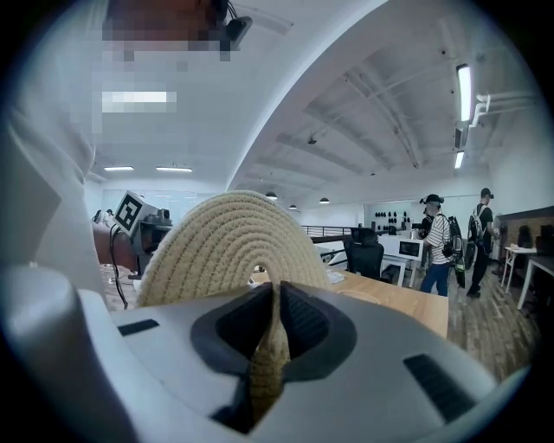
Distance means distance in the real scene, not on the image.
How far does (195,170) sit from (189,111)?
125.64 inches

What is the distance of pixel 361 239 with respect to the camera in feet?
4.043

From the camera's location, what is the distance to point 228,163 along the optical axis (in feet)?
15.830

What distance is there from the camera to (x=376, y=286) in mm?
733

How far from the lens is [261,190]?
7.147 metres

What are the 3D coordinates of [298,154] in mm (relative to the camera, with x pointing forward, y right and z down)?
(4422, 782, -2366)

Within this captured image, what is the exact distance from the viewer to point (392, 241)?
1.412m

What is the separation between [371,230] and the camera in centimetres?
116.0

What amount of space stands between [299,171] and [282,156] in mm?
1317

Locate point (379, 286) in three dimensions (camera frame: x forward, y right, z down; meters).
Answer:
(0.725, 0.731, 0.479)

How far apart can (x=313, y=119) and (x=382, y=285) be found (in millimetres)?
3454

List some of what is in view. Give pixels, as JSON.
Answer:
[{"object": "lid", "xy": [231, 244]}]

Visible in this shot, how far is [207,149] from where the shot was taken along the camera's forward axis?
3.818 meters

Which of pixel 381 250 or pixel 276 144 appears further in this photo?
pixel 276 144

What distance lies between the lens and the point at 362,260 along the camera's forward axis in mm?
1271

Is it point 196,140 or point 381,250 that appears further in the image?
point 196,140

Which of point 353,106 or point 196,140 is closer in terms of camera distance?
point 353,106

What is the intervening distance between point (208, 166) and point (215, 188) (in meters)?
1.007
